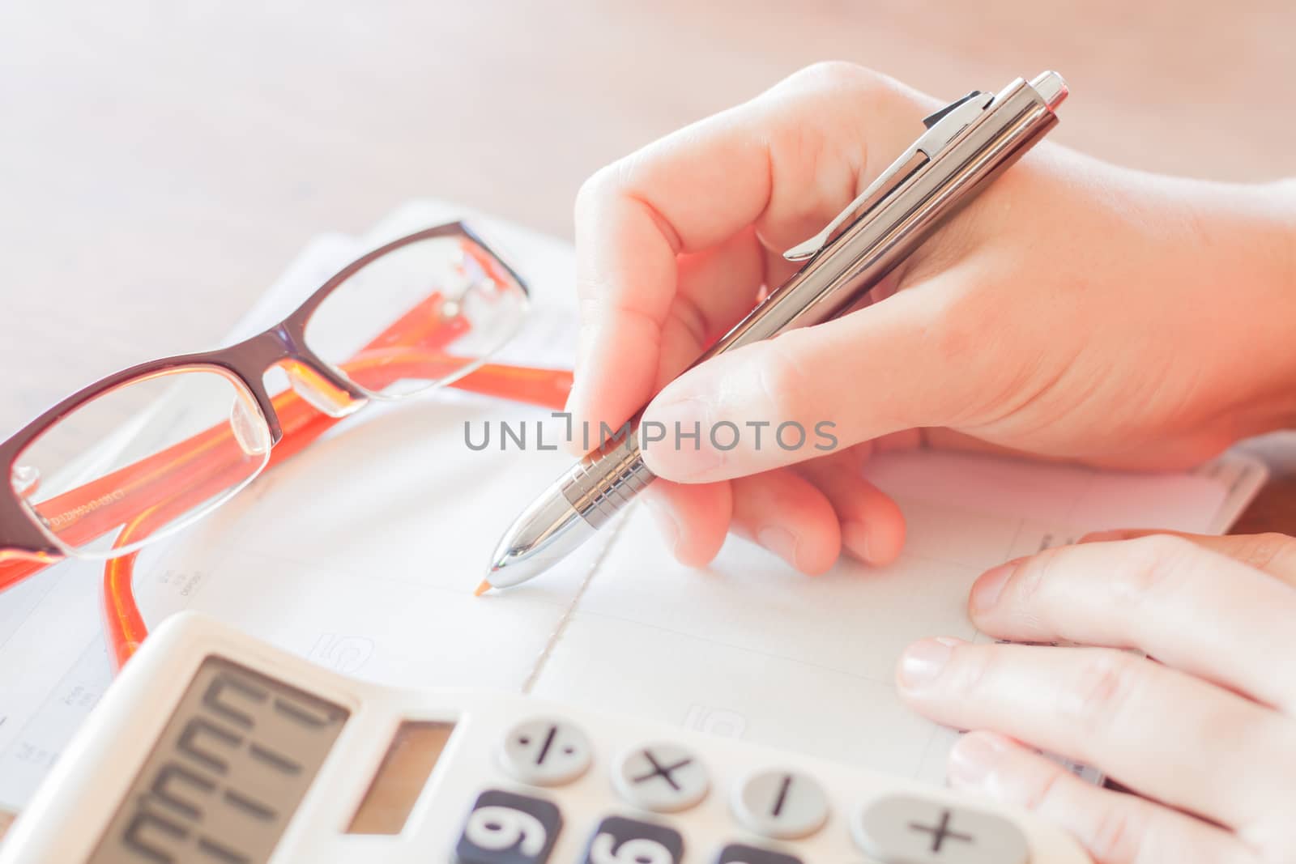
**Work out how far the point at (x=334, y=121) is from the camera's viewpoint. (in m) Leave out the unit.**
0.421

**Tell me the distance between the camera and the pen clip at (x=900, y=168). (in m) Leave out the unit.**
0.287

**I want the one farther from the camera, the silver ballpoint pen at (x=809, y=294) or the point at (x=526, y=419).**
point at (x=526, y=419)

